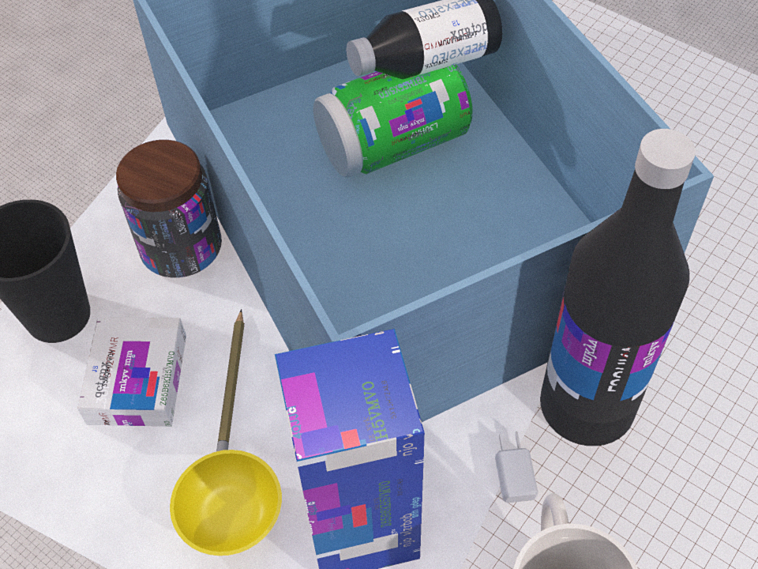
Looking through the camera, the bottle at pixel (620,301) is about six hundred thirty-five millimetres away.
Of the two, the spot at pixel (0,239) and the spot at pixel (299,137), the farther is the spot at pixel (299,137).
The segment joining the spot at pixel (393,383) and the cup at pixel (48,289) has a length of three hundred thirty-three millimetres.
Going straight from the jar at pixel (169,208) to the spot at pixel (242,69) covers two hundred twenty-five millimetres.
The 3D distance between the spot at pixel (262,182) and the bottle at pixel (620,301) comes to four hundred nineteen millimetres.
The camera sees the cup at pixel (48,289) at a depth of seven hundred eighty-six millimetres.
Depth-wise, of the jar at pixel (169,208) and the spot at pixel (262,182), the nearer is the jar at pixel (169,208).
